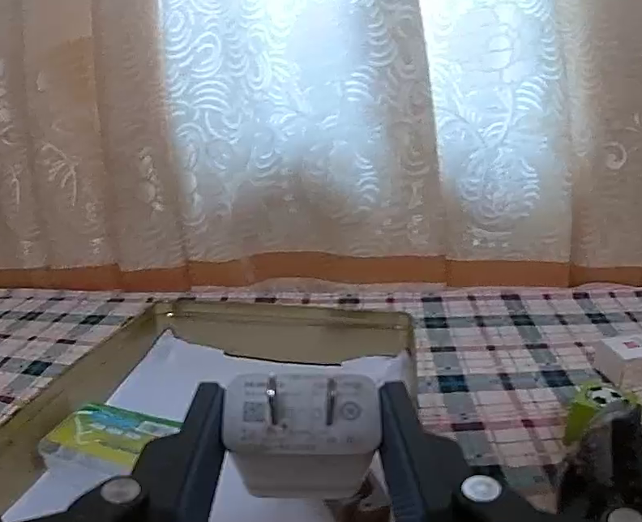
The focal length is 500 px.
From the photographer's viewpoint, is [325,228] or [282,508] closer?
[282,508]

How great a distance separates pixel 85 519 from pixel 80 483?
196 millimetres

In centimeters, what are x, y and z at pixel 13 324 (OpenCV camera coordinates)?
(-32.7, 6.7, 45.3)

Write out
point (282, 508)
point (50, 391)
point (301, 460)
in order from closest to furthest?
point (301, 460)
point (282, 508)
point (50, 391)

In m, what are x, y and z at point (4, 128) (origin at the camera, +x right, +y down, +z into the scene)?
(-0.378, -0.162, 0.493)

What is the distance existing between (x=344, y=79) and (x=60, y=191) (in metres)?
0.346

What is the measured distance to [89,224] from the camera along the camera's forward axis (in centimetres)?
53.7

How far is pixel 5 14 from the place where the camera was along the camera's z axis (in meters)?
0.442

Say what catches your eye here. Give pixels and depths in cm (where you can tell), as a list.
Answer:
- green-labelled clear box (104, 434)
- green cube (598, 406)
- white plug adapter (302, 434): 10.4 cm
- gold tin tray (6, 447): 20.4 cm

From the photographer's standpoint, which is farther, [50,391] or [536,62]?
[536,62]

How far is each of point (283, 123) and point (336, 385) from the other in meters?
0.451

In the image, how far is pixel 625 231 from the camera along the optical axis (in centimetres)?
49.9

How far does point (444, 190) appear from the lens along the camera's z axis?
1.668ft

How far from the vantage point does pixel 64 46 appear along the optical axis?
17.97 inches

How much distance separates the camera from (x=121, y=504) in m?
0.070

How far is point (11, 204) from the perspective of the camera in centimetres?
52.3

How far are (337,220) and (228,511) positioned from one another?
355mm

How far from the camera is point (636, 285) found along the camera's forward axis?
1.688 feet
